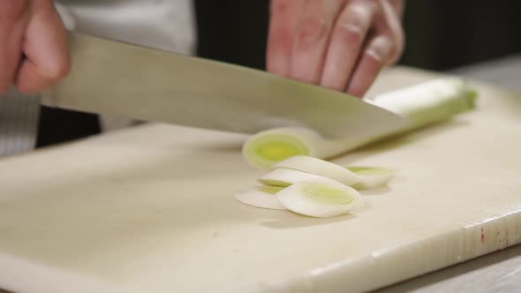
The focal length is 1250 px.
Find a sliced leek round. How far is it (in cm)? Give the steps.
Pixel: (319, 169)
Endpoints: (273, 165), (358, 177)
Span in pixels = √((358 - 273)² + (177 - 165)²) = 86 px
Actual span ≈ 5.0 cm
Depth = focal length × actual span / span in pixels = 1250 × 5.0 / 86 = 72.7 cm
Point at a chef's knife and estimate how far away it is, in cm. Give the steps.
Pixel: (204, 93)
Endpoints: (69, 75), (405, 123)
Span in pixels = √((405 - 69)² + (123 - 75)²) = 339 px
Actual span ≈ 21.7 cm
Depth = focal length × actual span / span in pixels = 1250 × 21.7 / 339 = 80.0 cm
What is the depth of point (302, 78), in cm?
81.5
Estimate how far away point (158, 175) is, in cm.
76.7
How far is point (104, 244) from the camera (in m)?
0.660
